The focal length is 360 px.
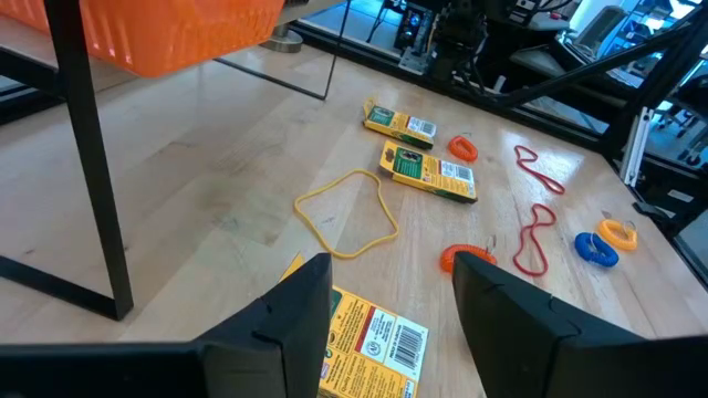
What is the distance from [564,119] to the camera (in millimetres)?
757

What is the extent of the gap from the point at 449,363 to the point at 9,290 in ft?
0.876

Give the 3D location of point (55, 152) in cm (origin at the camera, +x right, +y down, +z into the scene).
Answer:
(-23.9, -4.0, 28.1)

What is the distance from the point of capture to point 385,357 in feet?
0.717

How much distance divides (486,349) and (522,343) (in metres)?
0.017

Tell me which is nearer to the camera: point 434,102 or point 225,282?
point 225,282

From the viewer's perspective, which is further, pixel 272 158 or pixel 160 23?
pixel 272 158

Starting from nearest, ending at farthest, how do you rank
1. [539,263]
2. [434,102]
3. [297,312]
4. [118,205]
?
[297,312] < [118,205] < [539,263] < [434,102]

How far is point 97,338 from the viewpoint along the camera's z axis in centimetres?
19.1

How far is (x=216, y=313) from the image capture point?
0.222 m

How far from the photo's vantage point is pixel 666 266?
0.428m

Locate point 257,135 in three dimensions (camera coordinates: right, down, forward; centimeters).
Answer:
(-10.7, -7.2, 38.2)

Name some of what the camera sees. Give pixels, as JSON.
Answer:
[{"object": "yellow band", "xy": [345, 212]}]

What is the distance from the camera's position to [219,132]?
367 mm

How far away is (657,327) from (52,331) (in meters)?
0.471

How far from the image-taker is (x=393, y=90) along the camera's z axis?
61.2 centimetres

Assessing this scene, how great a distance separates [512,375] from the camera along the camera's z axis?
72 mm

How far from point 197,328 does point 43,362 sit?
0.194 m
